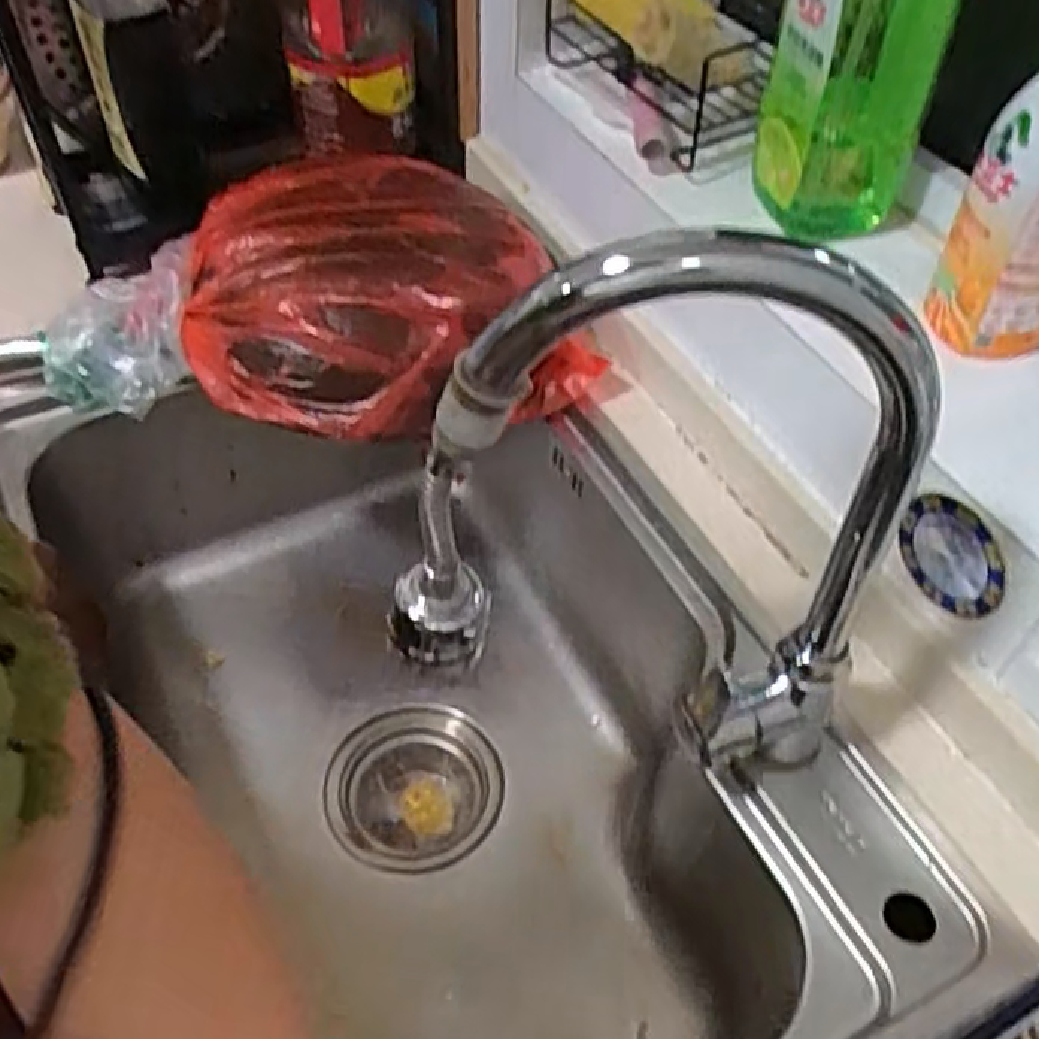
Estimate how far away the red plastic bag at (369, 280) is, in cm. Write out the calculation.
Opposite edges: (186, 363), (609, 363)
True size ≈ 32.5 cm
Size in the image = 609 - 186 = 423 px
Focal length ≈ 1010 px
Depth = focal length * true size / size in the image = 1010 * 32.5 / 423 = 77.6 cm
